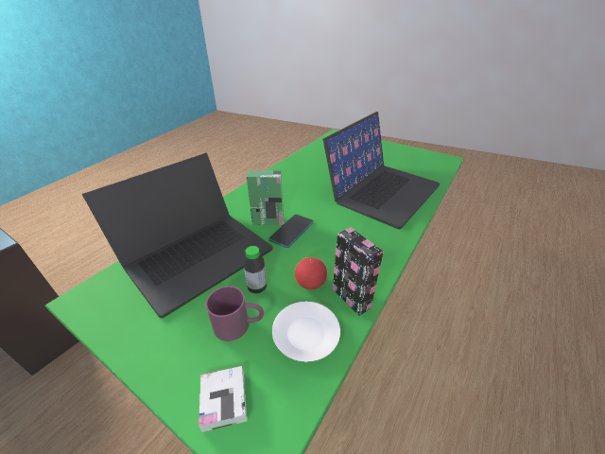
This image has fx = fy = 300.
(1) Let me know the depth of the box at (x=356, y=270).
(1) 615 mm (2) 1261 mm (3) 146 mm (4) 300 mm
Solution: (1)
(2) Estimate the extra distance from the camera to the laptop at (x=371, y=176) compared with the mug at (x=226, y=305).
(1) 501 mm (2) 1024 mm
Solution: (1)
(3) Need depth of the phone at (x=291, y=231) from the camera.
(1) 903 mm (2) 1468 mm
Solution: (1)
(4) If I'm looking through this camera, how far away is the spot at pixel (x=115, y=242)?
(1) 762 mm (2) 1296 mm
Solution: (1)
(5) Which lies at the greater depth: the spot at pixel (x=349, y=181) or the spot at pixel (x=430, y=270)?
(1) the spot at pixel (x=430, y=270) (2) the spot at pixel (x=349, y=181)
Solution: (1)
(6) How much distance lies between the laptop at (x=371, y=176) and the phone at (x=291, y=231), point to point?
(1) 450 mm (2) 242 mm (3) 1560 mm (4) 838 mm
Solution: (1)
(7) Please compute the straight-line distance between the mug at (x=226, y=305) and the box at (x=356, y=270).
(1) 435 mm (2) 297 mm (3) 638 mm (4) 202 mm
Solution: (2)
